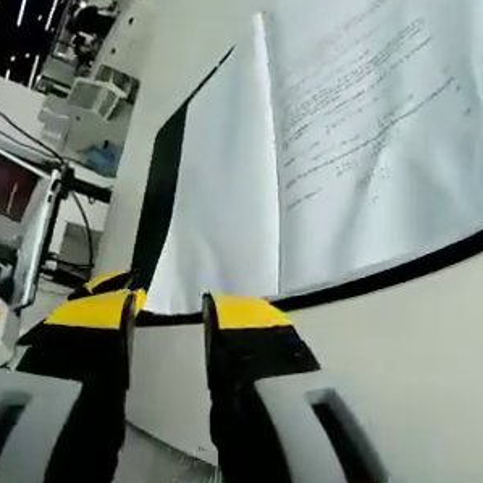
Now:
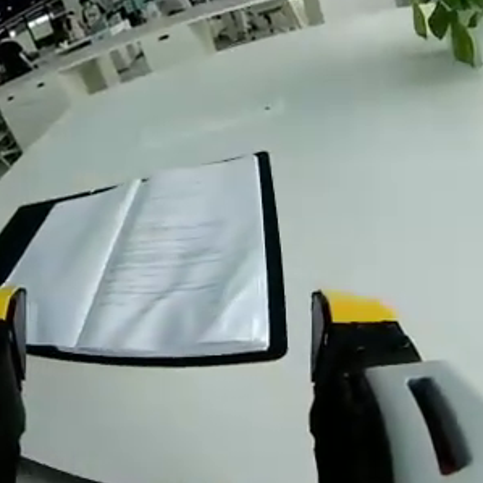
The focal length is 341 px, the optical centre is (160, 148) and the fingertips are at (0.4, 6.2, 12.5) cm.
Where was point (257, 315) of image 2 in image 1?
out of view
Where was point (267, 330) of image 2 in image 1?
out of view
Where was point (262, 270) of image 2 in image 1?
out of view
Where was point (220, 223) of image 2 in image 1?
out of view
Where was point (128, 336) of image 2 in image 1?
[356, 242]
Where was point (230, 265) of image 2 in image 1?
[454, 35]
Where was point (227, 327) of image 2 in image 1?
out of view
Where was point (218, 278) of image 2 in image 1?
[452, 65]
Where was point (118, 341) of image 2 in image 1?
[343, 257]
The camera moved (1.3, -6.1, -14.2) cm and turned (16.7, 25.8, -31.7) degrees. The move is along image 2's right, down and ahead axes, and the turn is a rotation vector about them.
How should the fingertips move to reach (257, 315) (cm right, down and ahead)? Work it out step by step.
Match in image 1: out of view, so can't triangulate
Depth by eye ≈ 25.4 cm
Right of the camera ≈ 8.1 cm
Down from the camera ≈ 14.1 cm
From the fingertips = (right, down, depth) - fingertips = (8.1, 14.1, 25.4) - (0.4, 6.2, 12.5) = (7.7, 7.9, 12.9) cm
Between the fingers? no
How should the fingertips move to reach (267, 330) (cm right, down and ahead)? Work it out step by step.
Match in image 1: out of view, so can't triangulate
Depth by eye ≈ 24.0 cm
Right of the camera ≈ 8.7 cm
Down from the camera ≈ 14.9 cm
From the fingertips = (right, down, depth) - fingertips = (8.7, 14.9, 24.0) - (0.4, 6.2, 12.5) = (8.3, 8.7, 11.5) cm
Between the fingers? no
